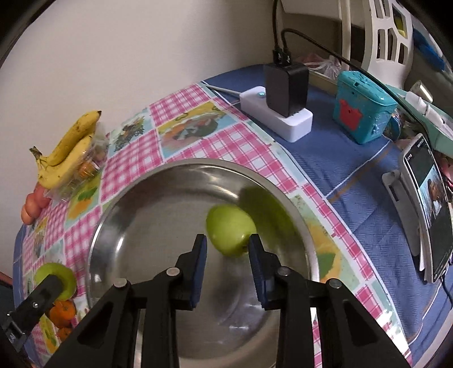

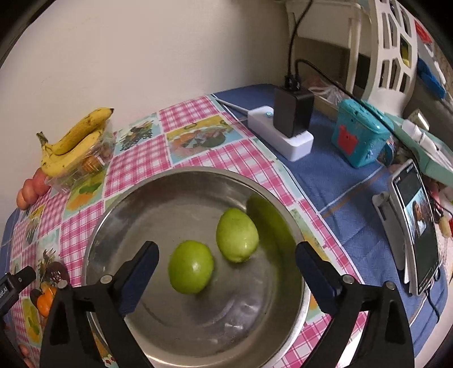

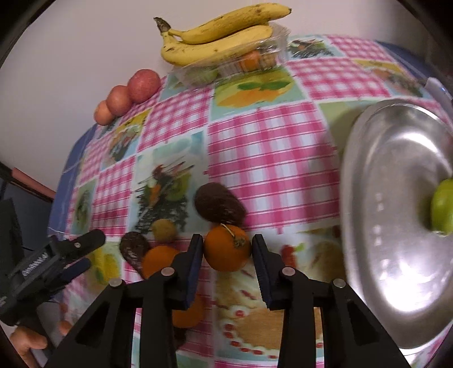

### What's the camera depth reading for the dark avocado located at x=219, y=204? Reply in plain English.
The camera is 0.130 meters from the dark avocado located at x=219, y=204.

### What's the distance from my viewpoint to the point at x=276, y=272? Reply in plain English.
The camera is 0.076 meters from the point at x=276, y=272.

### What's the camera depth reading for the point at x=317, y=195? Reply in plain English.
0.130 meters or so.

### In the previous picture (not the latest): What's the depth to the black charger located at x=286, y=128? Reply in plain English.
Roughly 0.215 meters.

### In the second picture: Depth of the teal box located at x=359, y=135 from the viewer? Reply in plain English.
0.178 meters or so.

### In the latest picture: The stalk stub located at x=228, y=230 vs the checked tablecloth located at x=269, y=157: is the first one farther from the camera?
Nope

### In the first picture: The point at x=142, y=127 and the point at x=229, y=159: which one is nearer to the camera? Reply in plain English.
It's the point at x=229, y=159.

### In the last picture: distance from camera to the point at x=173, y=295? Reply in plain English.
Somewhere near 0.063 meters.

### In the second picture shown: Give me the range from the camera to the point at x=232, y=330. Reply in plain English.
The camera is 0.125 meters from the point at x=232, y=330.

